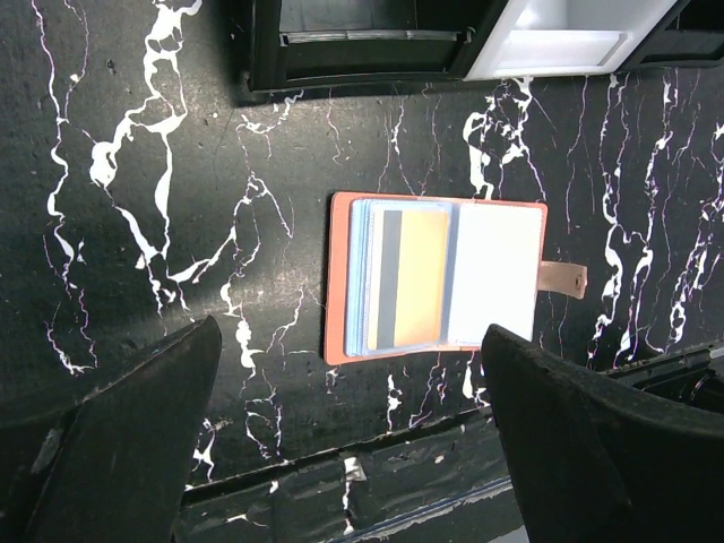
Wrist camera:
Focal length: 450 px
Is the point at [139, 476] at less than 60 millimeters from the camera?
No.
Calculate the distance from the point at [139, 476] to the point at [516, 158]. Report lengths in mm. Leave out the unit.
292
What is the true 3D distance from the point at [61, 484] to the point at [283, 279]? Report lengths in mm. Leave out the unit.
187
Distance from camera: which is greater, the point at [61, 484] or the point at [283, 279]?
point at [283, 279]
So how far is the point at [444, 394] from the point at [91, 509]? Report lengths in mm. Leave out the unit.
272
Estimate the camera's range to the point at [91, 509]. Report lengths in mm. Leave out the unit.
78
